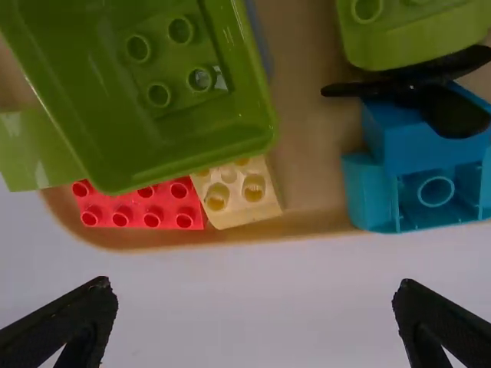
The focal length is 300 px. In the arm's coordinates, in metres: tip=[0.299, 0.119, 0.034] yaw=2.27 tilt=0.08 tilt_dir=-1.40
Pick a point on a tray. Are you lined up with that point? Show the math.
Tray: pixel (306, 224)
Where the gripper would land: (260, 222)
Gap right in the picture ≈ 0.022 m
Gap up in the picture ≈ -0.007 m
Picture right, in the arm's axes = (cos(yaw), sin(yaw)) = (cos(2.27), sin(2.27)) = (-0.644, 0.765)
Picture up, in the arm's axes = (-sin(yaw), cos(yaw)) = (-0.765, -0.644)
Move = gap right * picture right + gap up * picture up = 0.022 * (-0.644, 0.765) + (-0.007) * (-0.765, -0.644) = (-0.009, 0.021) m
Target = tip + move = (0.299, 0.119) + (-0.009, 0.021) = (0.290, 0.140) m
Distance to move = sqrt((-0.009)^2 + 0.021^2) = 0.023 m
Lined up (within 0.02 m)? 0.023 >= 0.02, so no
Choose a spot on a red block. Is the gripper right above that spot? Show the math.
Red block: pixel (139, 209)
Where the gripper would land: (260, 222)
Gap right in the picture ≈ -0.060 m
Gap up in the picture ≈ 0.001 m
Picture right, in the arm's axes = (cos(yaw), sin(yaw)) = (cos(2.27), sin(2.27)) = (-0.644, 0.765)
Picture up, in the arm's axes = (-sin(yaw), cos(yaw)) = (-0.765, -0.644)
Move = gap right * picture right + gap up * picture up = -0.060 * (-0.644, 0.765) + 0.001 * (-0.765, -0.644) = (0.038, -0.047) m
Target = tip + move = (0.299, 0.119) + (0.038, -0.047) = (0.337, 0.072) m
Distance to move = sqrt(0.038^2 + (-0.047)^2) = 0.060 m
Lined up (within 0.02 m)? 0.060 >= 0.02, so no
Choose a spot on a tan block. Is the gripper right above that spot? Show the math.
Tan block: pixel (238, 192)
Where the gripper would land: (260, 222)
Gap right in the picture ≈ -0.009 m
Gap up in the picture ≈ 0.016 m
Picture right, in the arm's axes = (cos(yaw), sin(yaw)) = (cos(2.27), sin(2.27)) = (-0.644, 0.765)
Picture up, in the arm's axes = (-sin(yaw), cos(yaw)) = (-0.765, -0.644)
Move = gap right * picture right + gap up * picture up = -0.009 * (-0.644, 0.765) + 0.016 * (-0.765, -0.644) = (-0.006, -0.017) m
Target = tip + move = (0.299, 0.119) + (-0.006, -0.017) = (0.293, 0.102) m
Distance to move = sqrt((-0.006)^2 + (-0.017)^2) = 0.018 m
Lined up (within 0.02 m)? 0.018 < 0.02, so yes
